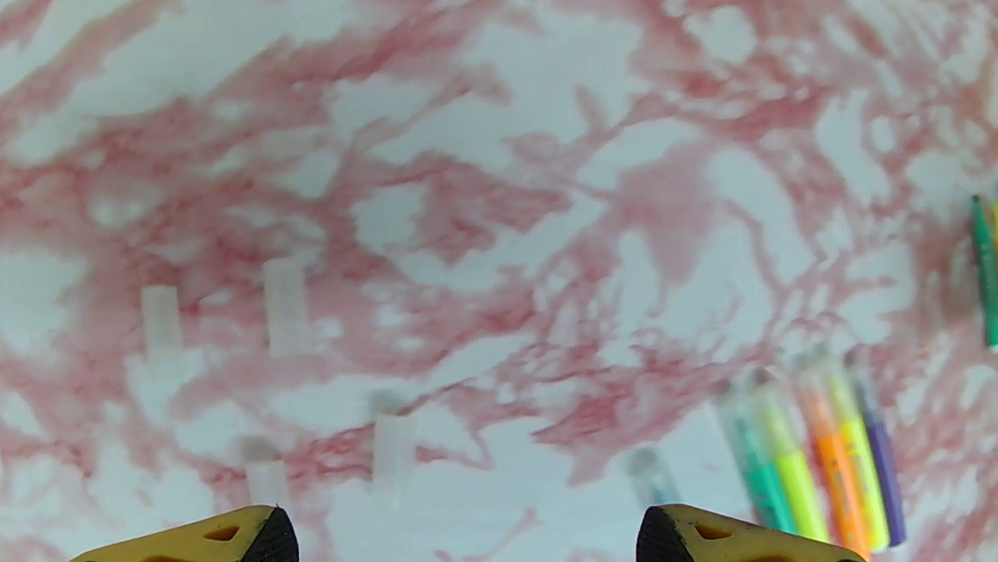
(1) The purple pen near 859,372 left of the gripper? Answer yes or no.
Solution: no
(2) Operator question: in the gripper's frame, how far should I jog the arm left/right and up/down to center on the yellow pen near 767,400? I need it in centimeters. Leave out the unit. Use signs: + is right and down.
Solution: 15.6, 9.3
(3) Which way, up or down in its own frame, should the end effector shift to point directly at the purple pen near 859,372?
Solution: down
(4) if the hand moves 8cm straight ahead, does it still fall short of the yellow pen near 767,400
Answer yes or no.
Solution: yes
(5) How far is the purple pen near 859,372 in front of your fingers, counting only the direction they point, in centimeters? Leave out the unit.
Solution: 13.1
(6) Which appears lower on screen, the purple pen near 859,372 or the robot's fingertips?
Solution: the robot's fingertips
